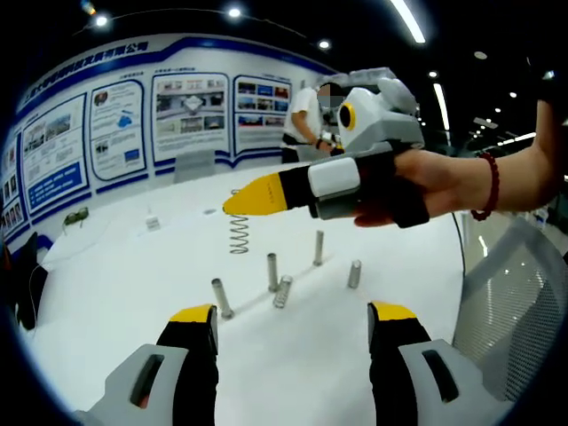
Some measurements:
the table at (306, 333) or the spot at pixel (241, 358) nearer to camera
The spot at pixel (241, 358), I think.
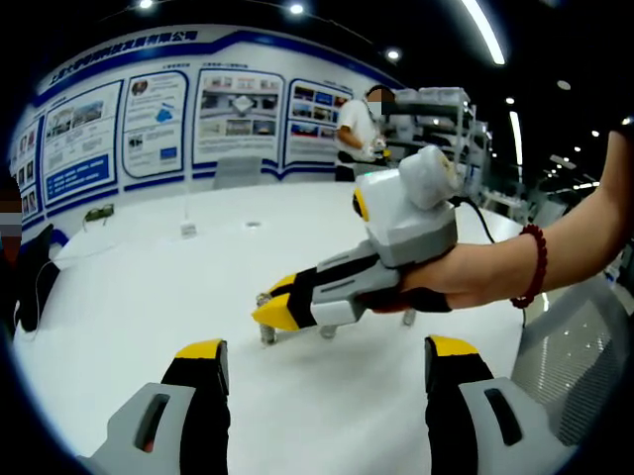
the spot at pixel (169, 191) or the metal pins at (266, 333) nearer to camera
The metal pins at (266, 333), I think.
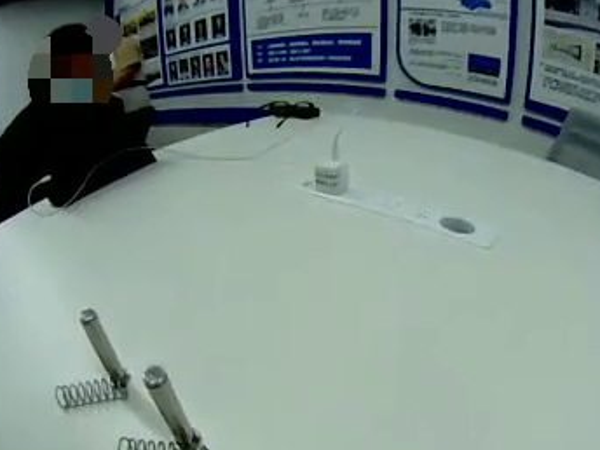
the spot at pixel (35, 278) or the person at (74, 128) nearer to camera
The spot at pixel (35, 278), I think.
